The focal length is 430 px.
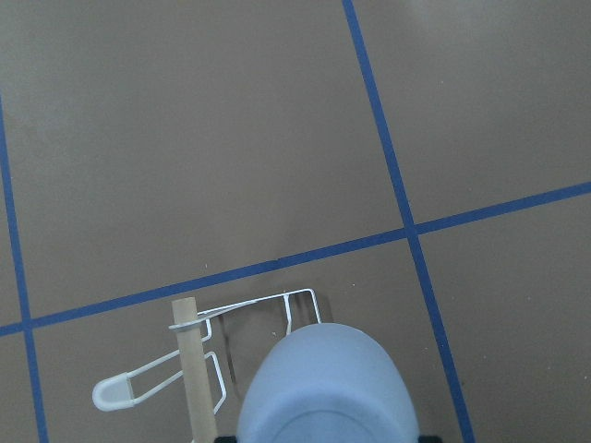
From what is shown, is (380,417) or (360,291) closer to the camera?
(380,417)

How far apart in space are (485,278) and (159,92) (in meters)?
0.379

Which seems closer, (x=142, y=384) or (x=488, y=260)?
(x=488, y=260)

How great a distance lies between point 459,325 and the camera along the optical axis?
0.396 metres

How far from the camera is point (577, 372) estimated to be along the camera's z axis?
379mm

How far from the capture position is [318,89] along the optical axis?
43.7cm

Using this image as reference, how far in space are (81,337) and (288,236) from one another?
9.32 inches

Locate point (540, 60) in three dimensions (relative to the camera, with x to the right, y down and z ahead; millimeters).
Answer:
(237, -158, 413)

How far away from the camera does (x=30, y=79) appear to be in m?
0.480

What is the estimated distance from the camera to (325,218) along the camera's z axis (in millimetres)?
422

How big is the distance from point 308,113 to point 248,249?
150mm

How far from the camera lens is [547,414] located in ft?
1.241

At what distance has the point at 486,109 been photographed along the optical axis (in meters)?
0.414

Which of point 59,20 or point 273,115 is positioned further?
point 59,20

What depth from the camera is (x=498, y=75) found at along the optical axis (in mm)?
417

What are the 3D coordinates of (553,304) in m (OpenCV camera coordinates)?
(0.234, 0.073, 0.388)

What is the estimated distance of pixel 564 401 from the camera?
0.378 m

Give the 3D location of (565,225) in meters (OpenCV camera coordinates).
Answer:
(0.249, 0.002, 0.394)

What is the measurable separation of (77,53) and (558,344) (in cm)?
57.2

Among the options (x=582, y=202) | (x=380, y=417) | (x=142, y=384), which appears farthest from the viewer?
(x=142, y=384)

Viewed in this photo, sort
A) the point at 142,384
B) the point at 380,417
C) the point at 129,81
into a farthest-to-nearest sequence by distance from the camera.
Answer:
1. the point at 129,81
2. the point at 142,384
3. the point at 380,417

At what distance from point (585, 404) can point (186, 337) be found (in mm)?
357

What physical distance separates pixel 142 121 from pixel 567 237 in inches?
17.13
